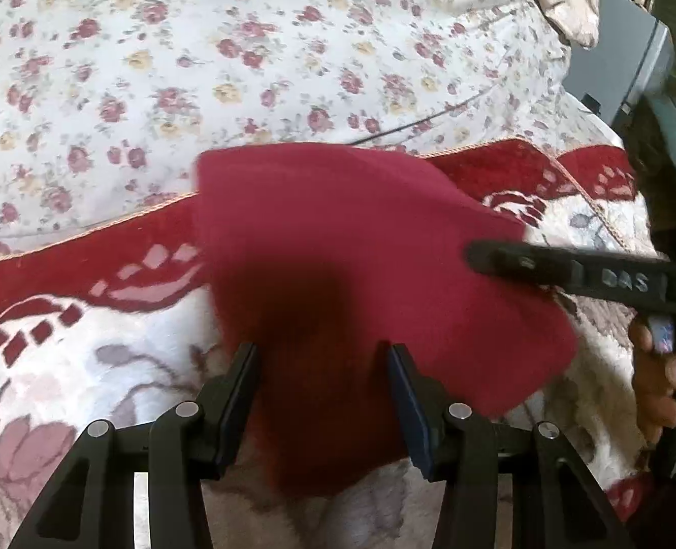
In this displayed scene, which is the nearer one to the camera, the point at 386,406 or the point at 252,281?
the point at 386,406

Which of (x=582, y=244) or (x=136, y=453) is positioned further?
(x=582, y=244)

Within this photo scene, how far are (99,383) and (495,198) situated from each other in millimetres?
439

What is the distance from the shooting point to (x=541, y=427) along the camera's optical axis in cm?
6.6

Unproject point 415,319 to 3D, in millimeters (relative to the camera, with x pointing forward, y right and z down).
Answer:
(146, 37, 22)

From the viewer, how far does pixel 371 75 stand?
321mm

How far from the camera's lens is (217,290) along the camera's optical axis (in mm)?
152

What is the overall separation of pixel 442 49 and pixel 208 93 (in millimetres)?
337

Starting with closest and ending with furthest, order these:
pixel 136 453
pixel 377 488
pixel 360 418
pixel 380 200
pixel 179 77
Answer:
1. pixel 136 453
2. pixel 360 418
3. pixel 377 488
4. pixel 380 200
5. pixel 179 77

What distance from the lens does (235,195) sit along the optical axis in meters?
0.192

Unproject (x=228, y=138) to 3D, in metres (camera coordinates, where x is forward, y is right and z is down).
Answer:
(0.283, -0.109, -0.139)

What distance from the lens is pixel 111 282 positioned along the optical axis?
20.7 cm

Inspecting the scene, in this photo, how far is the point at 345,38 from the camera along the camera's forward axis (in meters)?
0.300

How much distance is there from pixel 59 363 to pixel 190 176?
0.219 meters

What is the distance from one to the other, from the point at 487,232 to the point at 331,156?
123 mm

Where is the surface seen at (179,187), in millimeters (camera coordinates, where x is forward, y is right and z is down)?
(286, -163, -91)

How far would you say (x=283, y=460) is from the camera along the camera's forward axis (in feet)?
0.358

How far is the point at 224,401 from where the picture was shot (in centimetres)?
8.0

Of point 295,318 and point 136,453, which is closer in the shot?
point 136,453

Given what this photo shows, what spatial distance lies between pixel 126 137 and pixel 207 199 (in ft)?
0.490

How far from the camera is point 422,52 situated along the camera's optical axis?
1.127ft

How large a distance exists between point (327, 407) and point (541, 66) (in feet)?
2.359

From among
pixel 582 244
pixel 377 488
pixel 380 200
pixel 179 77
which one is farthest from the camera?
pixel 582 244
